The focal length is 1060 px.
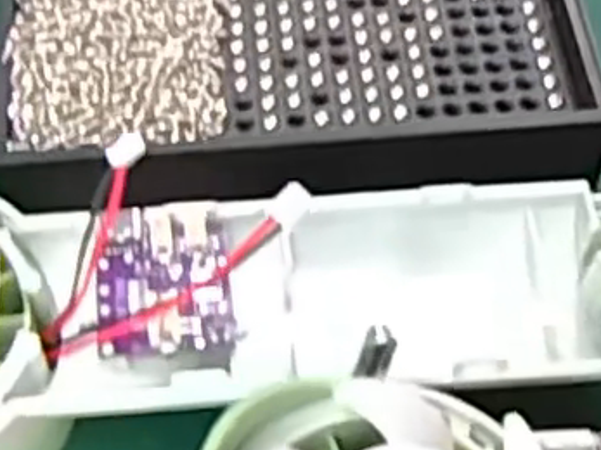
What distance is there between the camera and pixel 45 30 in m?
0.25

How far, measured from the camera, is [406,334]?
0.21 metres

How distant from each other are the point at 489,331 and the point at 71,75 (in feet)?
0.35

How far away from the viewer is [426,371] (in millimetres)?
211

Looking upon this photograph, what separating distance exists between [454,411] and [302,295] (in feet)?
0.14

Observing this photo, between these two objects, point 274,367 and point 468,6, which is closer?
point 274,367

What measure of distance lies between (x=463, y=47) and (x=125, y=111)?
82 millimetres

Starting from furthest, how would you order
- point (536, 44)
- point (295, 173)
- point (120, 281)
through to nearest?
point (536, 44) > point (295, 173) > point (120, 281)

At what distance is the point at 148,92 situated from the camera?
242 mm

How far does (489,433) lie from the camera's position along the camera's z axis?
184mm

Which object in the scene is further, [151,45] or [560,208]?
[151,45]

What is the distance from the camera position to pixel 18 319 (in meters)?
0.20

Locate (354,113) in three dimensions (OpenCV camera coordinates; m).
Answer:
(0.012, -0.025, 0.246)

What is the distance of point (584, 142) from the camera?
23.7cm

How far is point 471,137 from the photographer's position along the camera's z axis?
0.23 meters

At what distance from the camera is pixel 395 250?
215mm

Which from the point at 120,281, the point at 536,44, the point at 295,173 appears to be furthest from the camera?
the point at 536,44

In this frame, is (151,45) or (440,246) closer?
(440,246)

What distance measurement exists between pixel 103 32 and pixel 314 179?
0.203ft

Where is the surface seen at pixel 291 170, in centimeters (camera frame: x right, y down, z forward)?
(-0.2, -1.2, 23.2)

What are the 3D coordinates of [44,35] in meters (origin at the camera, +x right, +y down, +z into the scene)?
(-0.059, -0.044, 0.246)

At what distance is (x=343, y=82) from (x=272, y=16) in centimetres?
2.7
